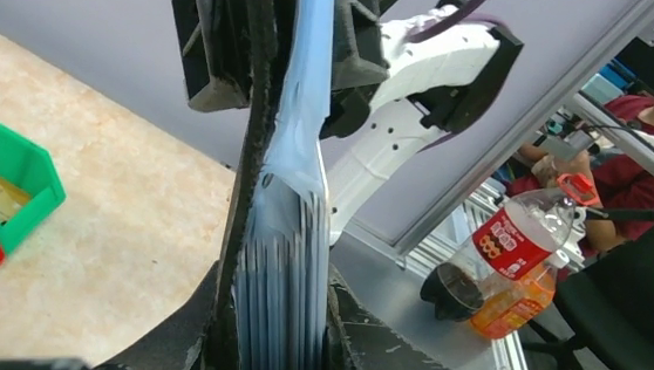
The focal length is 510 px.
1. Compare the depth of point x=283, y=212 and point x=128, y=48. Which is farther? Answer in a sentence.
When point x=283, y=212 and point x=128, y=48 are compared by camera distance, the farther is point x=128, y=48.
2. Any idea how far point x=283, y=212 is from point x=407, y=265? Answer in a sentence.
The Euclidean distance from point x=283, y=212 to point x=407, y=265 measures 92.9 centimetres.
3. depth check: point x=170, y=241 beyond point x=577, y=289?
no
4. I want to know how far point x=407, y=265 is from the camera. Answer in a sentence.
Seen from the camera, point x=407, y=265 lies at a depth of 100.0 centimetres.
